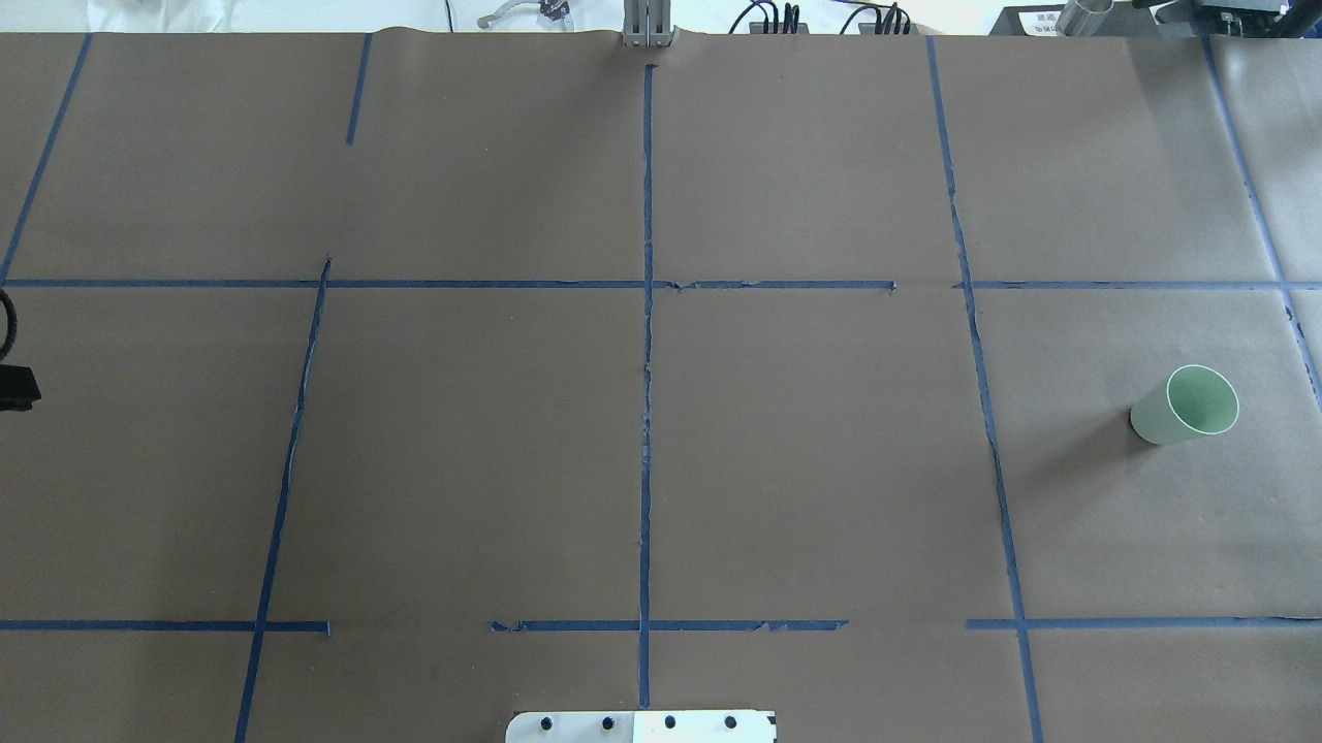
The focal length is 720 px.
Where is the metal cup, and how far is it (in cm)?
(1074, 19), 107.6 cm
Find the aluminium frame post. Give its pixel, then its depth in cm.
(647, 22), 99.1 cm
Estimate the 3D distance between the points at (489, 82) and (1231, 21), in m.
1.172
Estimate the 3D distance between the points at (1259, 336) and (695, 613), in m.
0.766
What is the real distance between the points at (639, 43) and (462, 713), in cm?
87.4
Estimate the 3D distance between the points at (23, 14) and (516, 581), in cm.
125.7
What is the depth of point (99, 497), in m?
0.796
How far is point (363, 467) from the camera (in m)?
0.815
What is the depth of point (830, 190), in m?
0.947
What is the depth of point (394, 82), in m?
0.995
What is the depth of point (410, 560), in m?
0.778
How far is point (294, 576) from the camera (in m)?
0.768
